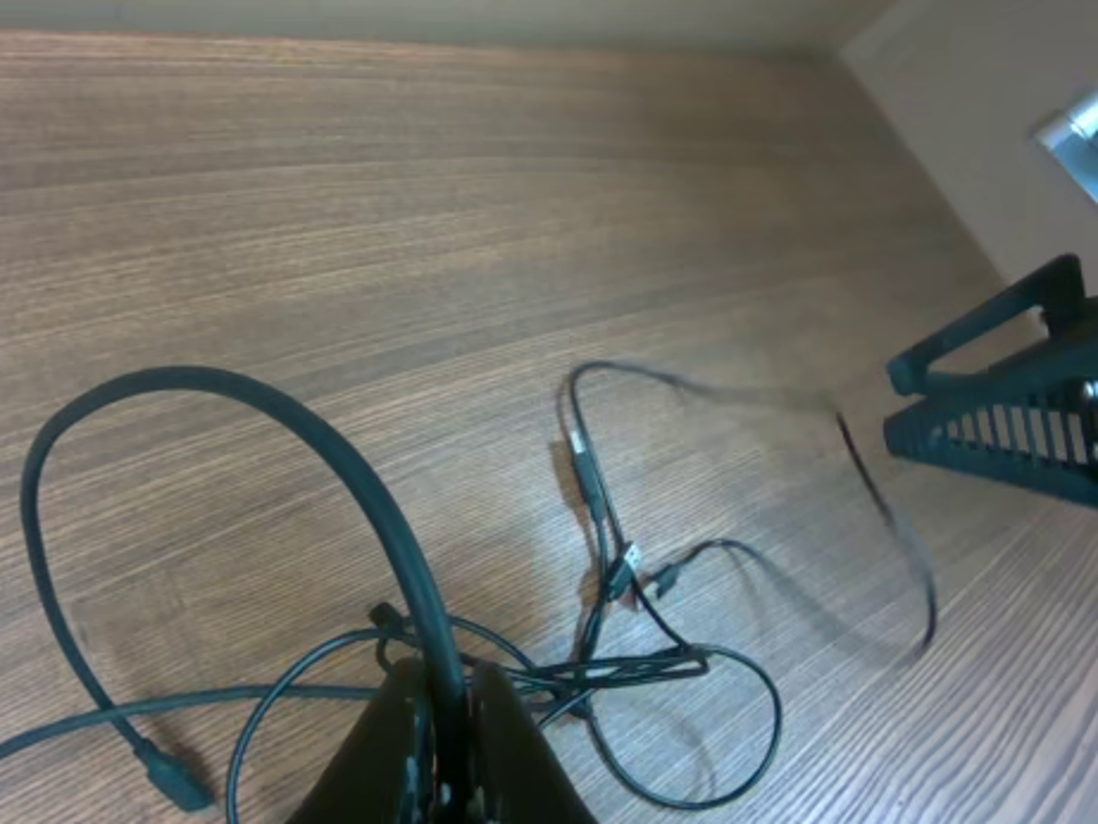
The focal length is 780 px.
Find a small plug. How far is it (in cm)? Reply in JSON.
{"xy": [172, 777], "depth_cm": 27.2}
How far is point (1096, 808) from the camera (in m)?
0.51
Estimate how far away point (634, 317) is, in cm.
50.9
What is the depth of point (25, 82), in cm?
36.9
